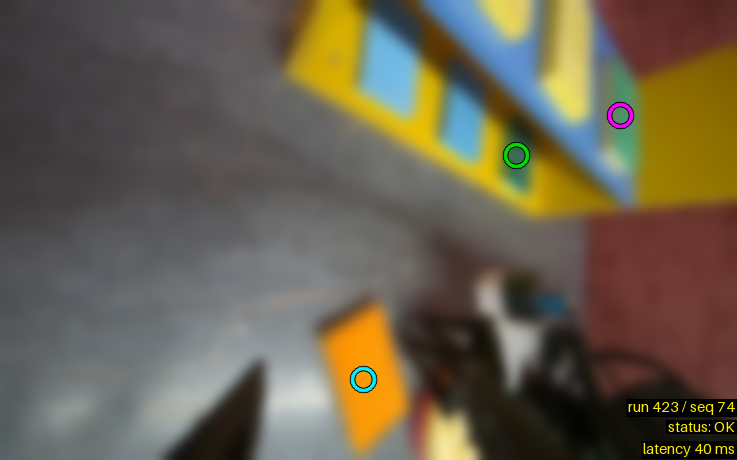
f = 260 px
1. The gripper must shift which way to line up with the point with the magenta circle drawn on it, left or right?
right
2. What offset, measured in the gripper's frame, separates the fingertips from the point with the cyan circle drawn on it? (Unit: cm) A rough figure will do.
left by 0 centimeters, down by 15 centimeters and forward by 11 centimeters
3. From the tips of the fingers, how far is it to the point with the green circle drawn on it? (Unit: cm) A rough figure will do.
45 centimeters
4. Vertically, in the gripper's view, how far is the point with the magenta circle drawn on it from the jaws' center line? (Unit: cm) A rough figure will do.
up by 6 centimeters
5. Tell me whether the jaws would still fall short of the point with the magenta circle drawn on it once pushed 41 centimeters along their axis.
no
